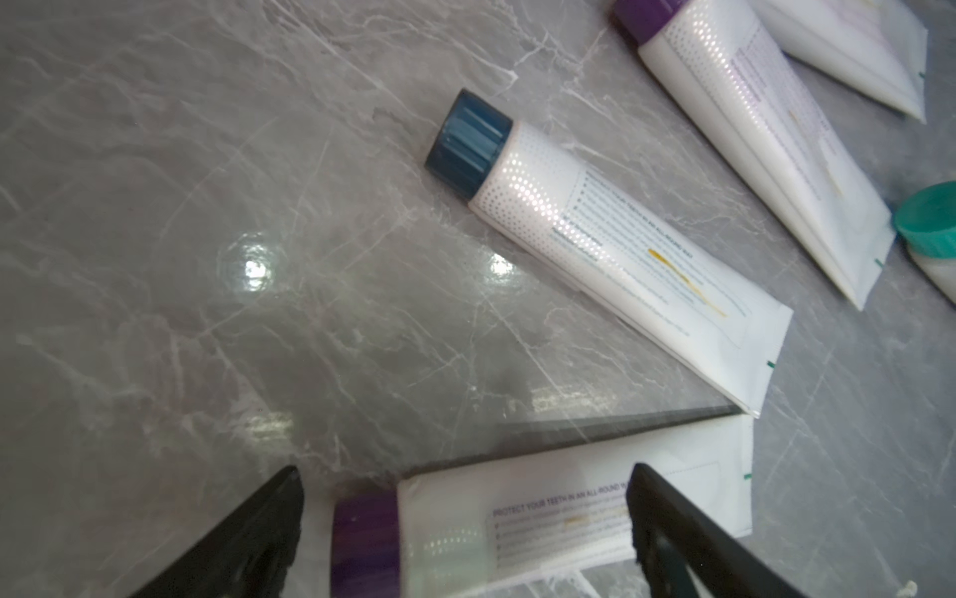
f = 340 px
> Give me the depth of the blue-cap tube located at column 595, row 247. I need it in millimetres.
108 millimetres
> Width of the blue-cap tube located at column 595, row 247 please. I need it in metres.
0.03 metres
